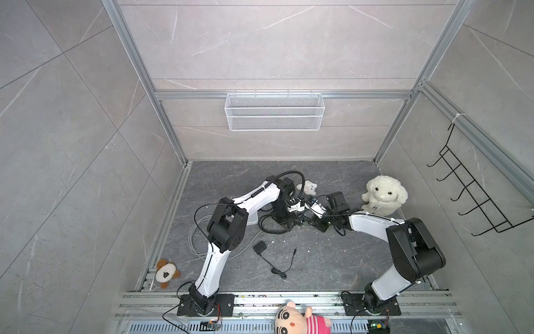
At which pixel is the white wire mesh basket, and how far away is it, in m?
(274, 114), 0.963 m
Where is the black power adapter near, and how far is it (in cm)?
(260, 246), 87.5 cm
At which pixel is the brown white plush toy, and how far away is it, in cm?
(166, 271), 79.9 cm
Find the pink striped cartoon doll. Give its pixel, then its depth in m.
(289, 317), 0.659 m
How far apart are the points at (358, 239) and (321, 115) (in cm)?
58.4
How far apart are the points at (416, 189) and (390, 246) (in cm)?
64.3
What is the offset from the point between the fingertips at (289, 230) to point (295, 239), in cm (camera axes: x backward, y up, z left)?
-3.7, -4.9, -3.0
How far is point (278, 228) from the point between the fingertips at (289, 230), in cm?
8.3
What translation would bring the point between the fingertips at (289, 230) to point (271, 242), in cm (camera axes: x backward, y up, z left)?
-2.7, -5.8, 8.1
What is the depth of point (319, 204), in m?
0.847
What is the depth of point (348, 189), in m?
1.104
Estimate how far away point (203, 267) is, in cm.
61.7
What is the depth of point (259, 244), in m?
0.882
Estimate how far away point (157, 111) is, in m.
0.980
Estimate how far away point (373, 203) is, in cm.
94.5
